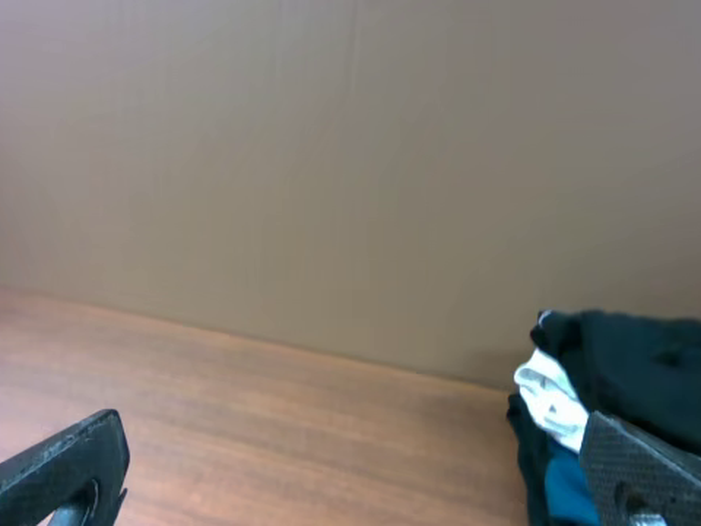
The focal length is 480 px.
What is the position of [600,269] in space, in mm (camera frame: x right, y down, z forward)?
(297, 8, 549)

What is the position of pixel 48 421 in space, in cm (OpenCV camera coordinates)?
(-30.9, 16.2, 49.1)

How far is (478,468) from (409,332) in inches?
8.42

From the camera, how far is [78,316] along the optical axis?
0.756 m

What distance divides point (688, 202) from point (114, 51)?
2.459 ft

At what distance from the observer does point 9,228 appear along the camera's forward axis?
815mm

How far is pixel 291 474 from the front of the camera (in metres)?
0.442

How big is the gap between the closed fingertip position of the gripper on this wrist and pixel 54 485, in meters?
0.053

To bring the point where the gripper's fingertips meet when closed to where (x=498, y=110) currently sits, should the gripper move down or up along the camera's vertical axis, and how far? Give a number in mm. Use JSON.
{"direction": "up", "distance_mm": 209}

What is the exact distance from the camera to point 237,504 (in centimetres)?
40.1

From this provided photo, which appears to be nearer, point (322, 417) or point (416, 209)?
point (322, 417)

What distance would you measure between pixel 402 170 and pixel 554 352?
0.279 meters

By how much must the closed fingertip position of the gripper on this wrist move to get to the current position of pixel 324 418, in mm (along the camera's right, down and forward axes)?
(-31, 140, 439)

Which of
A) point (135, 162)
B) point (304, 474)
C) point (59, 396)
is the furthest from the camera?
point (135, 162)

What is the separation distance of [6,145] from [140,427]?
0.560 meters

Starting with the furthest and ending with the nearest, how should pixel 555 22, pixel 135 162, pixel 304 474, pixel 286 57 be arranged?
pixel 135 162
pixel 286 57
pixel 555 22
pixel 304 474

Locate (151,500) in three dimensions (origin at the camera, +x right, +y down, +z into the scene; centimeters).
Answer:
(-16.7, 19.9, 40.0)

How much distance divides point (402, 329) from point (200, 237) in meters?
0.323

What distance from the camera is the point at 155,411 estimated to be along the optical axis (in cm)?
52.4

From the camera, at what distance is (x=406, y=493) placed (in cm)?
42.7

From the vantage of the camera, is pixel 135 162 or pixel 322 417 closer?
pixel 322 417

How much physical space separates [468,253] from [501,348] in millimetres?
135

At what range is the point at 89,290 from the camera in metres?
0.798

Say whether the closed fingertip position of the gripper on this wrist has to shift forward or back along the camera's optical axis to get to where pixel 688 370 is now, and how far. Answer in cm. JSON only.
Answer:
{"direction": "forward", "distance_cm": 27.2}

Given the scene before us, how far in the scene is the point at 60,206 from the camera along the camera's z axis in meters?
0.767

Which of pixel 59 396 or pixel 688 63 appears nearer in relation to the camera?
pixel 688 63

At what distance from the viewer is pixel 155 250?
28.92 inches
